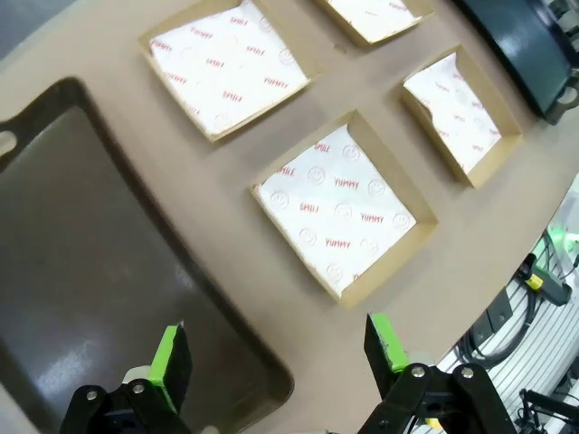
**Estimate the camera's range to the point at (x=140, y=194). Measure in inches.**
11.2

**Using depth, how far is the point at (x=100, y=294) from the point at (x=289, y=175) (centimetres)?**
21.6

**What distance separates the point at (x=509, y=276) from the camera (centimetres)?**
36.0

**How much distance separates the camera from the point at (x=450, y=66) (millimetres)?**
359

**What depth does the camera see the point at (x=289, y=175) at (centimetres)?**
31.2

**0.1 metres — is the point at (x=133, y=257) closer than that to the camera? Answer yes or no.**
no

